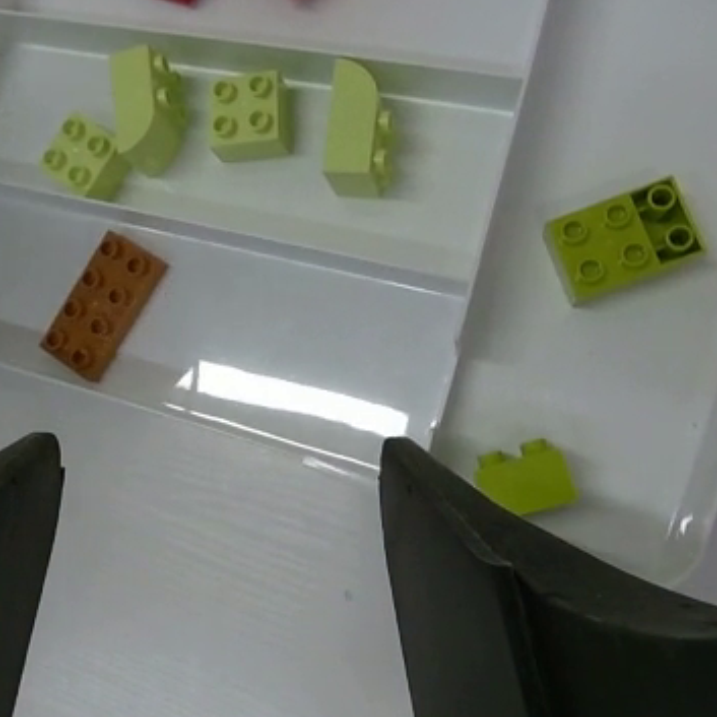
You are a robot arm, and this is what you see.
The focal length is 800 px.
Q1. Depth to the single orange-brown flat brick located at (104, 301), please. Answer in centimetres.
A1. 36.3

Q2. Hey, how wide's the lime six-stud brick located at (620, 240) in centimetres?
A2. 3.3

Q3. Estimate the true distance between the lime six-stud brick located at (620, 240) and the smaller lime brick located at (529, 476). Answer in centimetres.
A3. 9.4

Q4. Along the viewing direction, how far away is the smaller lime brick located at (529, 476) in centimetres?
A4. 27.9

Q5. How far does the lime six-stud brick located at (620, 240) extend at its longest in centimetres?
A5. 5.0

